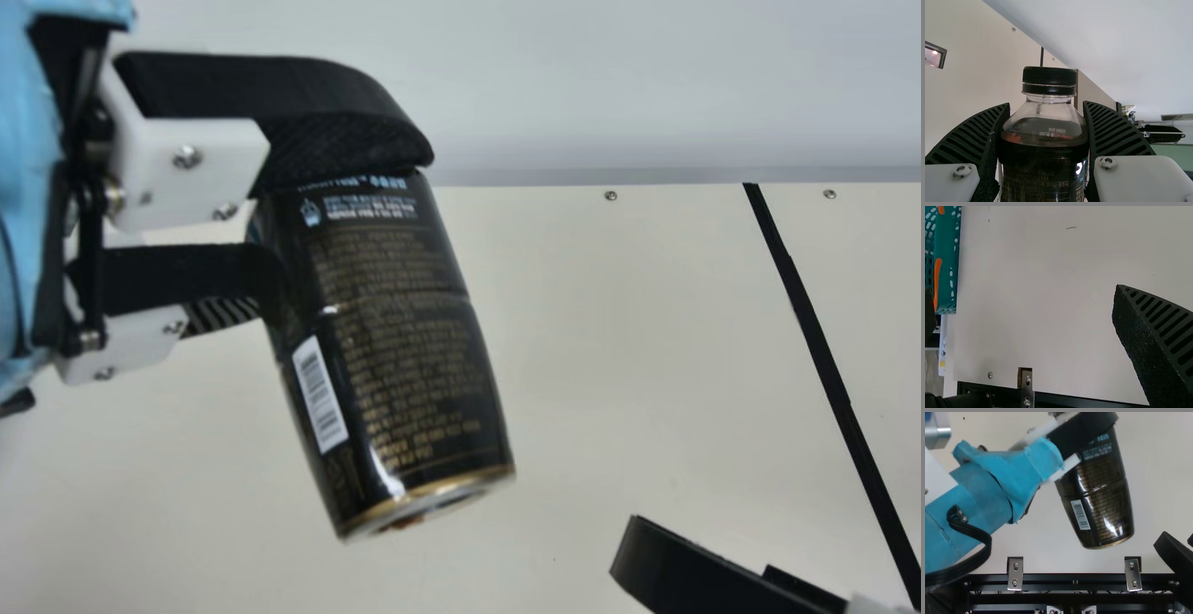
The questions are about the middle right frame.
Input: For this image, determine the depth of the basket at (947, 249).
Options: 2132 millimeters | 1209 millimeters | 685 millimeters | 389 millimeters
Output: 685 millimeters
Input: Compute the depth of the surface at (1053, 353) in camera coordinates.
Options: 249 millimeters | 1728 millimeters | 906 millimeters | 475 millimeters
Output: 475 millimeters
Input: Is the separation between the surface at (970, 366) and the camera under 300 millimeters?
Options: Yes | No
Output: No
